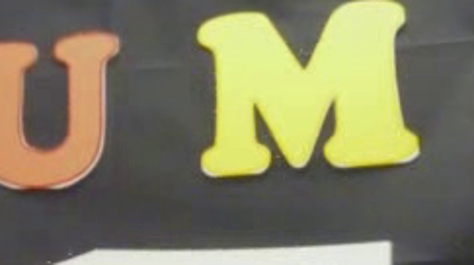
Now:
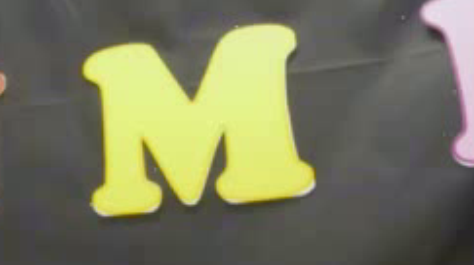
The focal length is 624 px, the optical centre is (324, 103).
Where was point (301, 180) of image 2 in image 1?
[406, 147]
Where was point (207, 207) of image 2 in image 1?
[315, 170]
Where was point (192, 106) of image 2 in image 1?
[303, 74]
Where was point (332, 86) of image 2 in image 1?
[438, 61]
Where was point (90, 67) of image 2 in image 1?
[204, 33]
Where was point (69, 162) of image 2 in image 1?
[180, 123]
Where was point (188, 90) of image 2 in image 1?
[300, 59]
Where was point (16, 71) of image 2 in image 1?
[130, 34]
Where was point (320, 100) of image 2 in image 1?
[427, 73]
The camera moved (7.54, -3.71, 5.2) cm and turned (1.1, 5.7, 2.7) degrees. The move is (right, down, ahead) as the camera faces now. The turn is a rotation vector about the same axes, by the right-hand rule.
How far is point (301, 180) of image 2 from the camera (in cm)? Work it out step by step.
In image 1: (406, 147)
Lens distortion: too large to triangulate
Estimated depth: about 96.4 cm
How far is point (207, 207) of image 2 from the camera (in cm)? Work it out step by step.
In image 1: (315, 170)
Lens distortion: too large to triangulate
Estimated depth: about 96.0 cm
